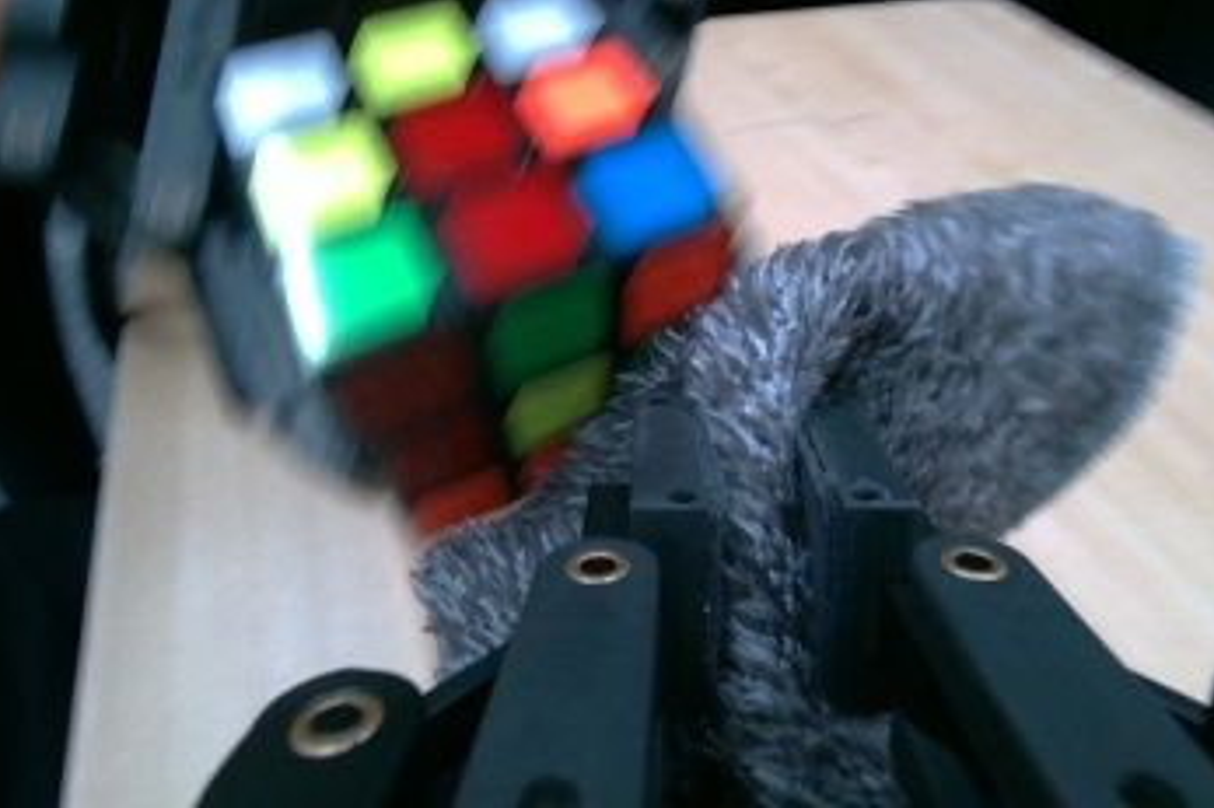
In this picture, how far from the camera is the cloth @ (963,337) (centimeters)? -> 10.1 centimeters
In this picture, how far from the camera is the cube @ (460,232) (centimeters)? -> 9.3 centimeters
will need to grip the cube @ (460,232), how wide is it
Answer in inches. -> 0.7 inches
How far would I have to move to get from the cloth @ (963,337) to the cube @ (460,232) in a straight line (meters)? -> 0.066 meters
